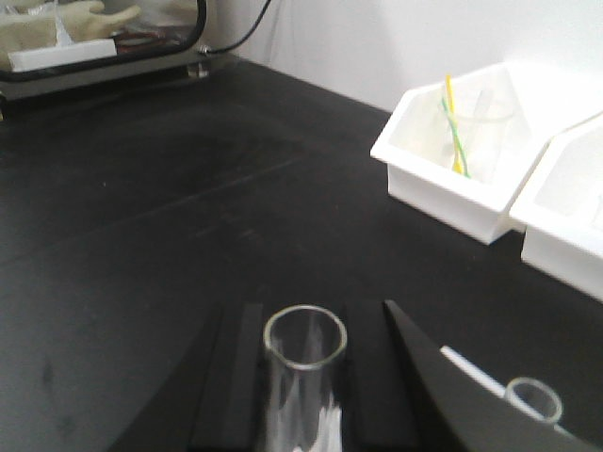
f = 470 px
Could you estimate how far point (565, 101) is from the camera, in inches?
It's about 22.1 inches away.

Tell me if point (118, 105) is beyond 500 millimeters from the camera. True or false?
True.

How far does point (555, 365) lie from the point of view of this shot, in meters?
The depth is 0.364 meters.

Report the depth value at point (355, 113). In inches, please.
31.5 inches, roughly.

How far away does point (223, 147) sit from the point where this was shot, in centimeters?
Estimated at 71.5 centimeters.

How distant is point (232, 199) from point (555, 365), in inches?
About 14.9 inches, straight-line.

